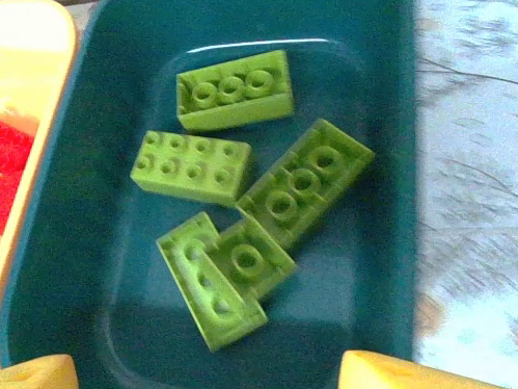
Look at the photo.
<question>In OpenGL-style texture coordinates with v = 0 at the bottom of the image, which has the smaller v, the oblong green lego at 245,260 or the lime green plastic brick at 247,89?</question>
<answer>the oblong green lego</answer>
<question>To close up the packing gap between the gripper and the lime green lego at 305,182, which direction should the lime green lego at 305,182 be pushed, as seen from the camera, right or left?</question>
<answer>left</answer>
